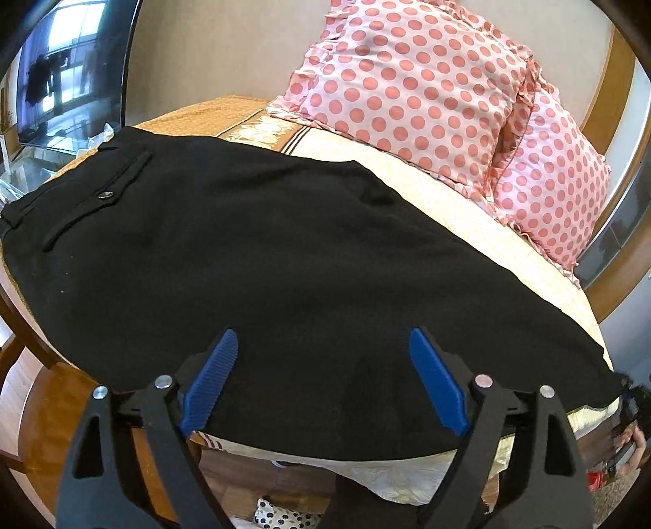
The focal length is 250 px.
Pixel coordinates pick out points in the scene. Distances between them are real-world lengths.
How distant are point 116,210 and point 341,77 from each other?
43.2 cm

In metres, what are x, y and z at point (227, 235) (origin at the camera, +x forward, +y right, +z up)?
(0.159, -0.064, 0.021)

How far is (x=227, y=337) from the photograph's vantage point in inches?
3.93

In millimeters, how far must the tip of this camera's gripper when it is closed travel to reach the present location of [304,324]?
16

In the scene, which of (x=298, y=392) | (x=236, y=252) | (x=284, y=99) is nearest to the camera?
(x=298, y=392)

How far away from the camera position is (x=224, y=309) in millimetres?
128

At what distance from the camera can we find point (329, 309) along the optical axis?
15.2cm

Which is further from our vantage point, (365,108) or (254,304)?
(365,108)

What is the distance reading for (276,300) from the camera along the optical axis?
0.141m

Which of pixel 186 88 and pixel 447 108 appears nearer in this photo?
pixel 447 108

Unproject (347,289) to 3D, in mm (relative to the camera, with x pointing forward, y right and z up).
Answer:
(163, 16, -15)

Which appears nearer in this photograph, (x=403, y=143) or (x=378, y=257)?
(x=378, y=257)

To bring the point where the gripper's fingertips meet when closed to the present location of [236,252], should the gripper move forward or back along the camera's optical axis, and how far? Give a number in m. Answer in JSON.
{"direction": "forward", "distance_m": 0.023}

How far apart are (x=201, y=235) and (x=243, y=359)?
0.275ft

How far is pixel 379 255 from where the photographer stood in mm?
195

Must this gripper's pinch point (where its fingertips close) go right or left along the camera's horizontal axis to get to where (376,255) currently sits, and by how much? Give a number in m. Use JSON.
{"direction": "right", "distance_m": 0.042}

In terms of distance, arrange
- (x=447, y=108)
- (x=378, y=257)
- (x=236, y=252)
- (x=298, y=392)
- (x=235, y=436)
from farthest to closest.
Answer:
1. (x=447, y=108)
2. (x=378, y=257)
3. (x=236, y=252)
4. (x=298, y=392)
5. (x=235, y=436)

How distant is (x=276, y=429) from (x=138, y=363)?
0.246ft

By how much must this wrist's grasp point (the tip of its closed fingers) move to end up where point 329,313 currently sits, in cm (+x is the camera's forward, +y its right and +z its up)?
(2.0, 0.4, 0.6)

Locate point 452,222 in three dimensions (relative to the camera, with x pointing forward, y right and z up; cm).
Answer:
(33.4, 19.1, 6.6)

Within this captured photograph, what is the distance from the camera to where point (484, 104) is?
0.354 metres

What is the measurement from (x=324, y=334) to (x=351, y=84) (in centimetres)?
44.2

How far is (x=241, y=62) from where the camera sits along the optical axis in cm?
45.2

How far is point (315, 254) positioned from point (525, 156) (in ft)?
1.931

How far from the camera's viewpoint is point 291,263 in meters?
0.159

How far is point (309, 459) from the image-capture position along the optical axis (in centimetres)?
9.9

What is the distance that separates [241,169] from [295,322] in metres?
0.145
